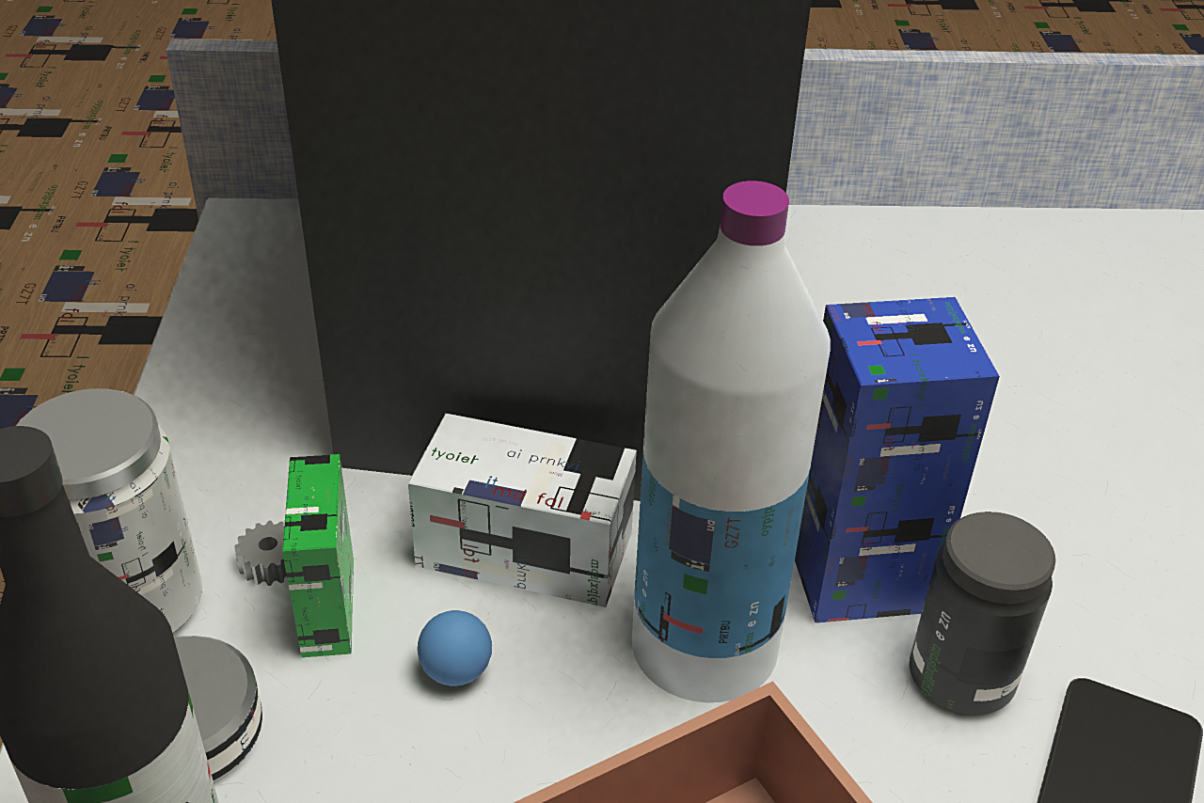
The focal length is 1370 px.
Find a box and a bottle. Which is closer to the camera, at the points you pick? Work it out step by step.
Box: at (523, 509), depth ~ 80.3 cm
Bottle: at (726, 456), depth ~ 66.3 cm
Compare the depths: 66.3 < 80.3
Closer to the camera: bottle
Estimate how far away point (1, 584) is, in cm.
190.3
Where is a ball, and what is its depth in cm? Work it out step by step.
Location: (454, 648)
Edges: (454, 610), (454, 684)
Span in the image = 684 - 610 = 74 px
Physical span ~ 4.1 cm
Distance from the camera = focal length * physical span / span in the image = 1370 * 4.1 / 74 = 75.9 cm
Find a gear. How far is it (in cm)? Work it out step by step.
Location: (261, 553)
Edges: (258, 522), (261, 582)
Span in the image = sqrt((261 - 258)**2 + (582 - 522)**2) = 60 px
Physical span ~ 3.9 cm
Distance from the camera = focal length * physical span / span in the image = 1370 * 3.9 / 60 = 89.0 cm
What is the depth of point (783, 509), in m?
0.70
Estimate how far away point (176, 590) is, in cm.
79.6
